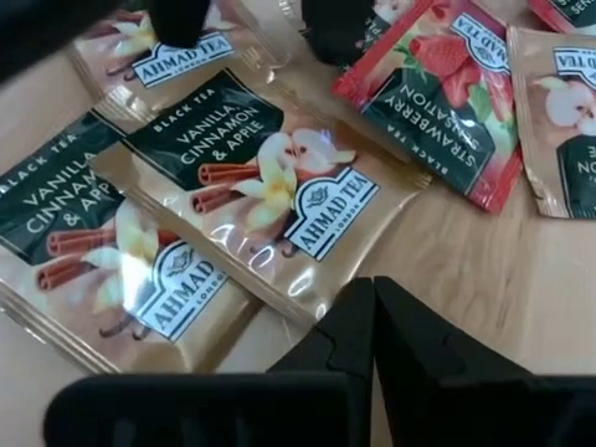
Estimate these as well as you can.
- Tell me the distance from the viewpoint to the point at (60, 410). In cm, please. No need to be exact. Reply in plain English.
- That's 4 centimeters.
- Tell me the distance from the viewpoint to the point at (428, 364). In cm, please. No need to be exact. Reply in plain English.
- That's 6 centimeters.
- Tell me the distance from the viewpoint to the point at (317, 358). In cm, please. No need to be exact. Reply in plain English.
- That's 6 centimeters.
